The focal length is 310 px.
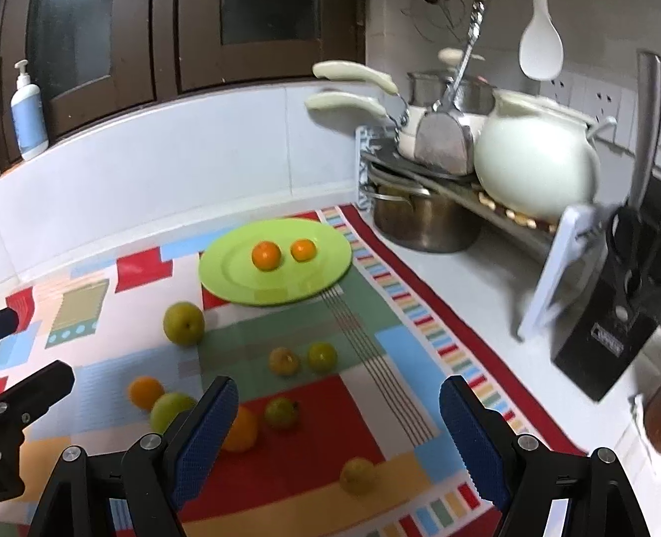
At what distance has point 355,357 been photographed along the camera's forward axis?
0.301 m

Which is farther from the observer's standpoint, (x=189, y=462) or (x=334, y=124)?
(x=334, y=124)

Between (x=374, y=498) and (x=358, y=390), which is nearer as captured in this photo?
(x=374, y=498)

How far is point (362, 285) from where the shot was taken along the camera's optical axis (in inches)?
15.74

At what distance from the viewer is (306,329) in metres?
0.335

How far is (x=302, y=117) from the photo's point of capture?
19.04 inches

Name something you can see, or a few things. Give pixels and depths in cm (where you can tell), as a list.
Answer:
- white kettle [534,174]: 23.9 cm
- green apple [170,409]
- knife block [629,309]
- green plate [235,279]: 40.6 cm
- yellow-green fruit [183,323]: 29.4 cm

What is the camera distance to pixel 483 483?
0.062m

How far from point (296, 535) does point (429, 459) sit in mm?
121

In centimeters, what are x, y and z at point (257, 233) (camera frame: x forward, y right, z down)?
(49.9, -12.1, -5.9)

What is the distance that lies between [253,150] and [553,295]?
1.745 ft

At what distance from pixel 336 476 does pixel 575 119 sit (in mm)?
388

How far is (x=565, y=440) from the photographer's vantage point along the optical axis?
19.3 cm

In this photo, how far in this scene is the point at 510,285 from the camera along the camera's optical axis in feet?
1.298

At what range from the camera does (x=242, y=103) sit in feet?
1.413

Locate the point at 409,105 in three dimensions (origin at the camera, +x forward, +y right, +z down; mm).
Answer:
(420, 119, -257)

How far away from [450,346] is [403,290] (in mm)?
105

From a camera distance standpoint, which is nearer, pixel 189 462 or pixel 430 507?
pixel 189 462
